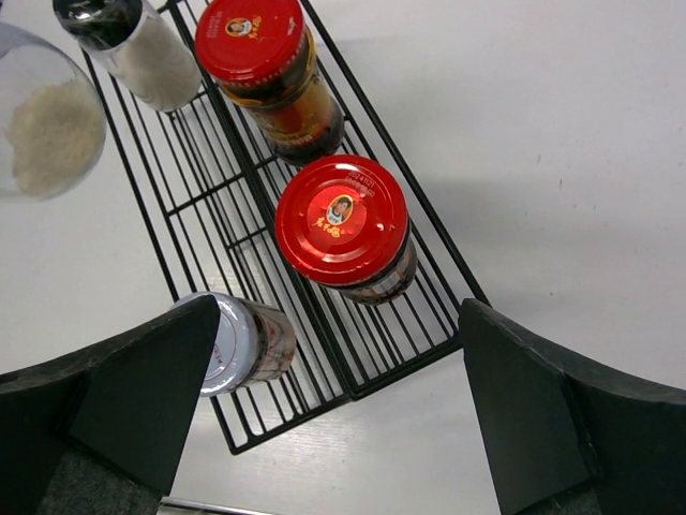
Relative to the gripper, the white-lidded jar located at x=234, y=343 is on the left.
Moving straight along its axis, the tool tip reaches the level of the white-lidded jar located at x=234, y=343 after 3.4 centimetres.
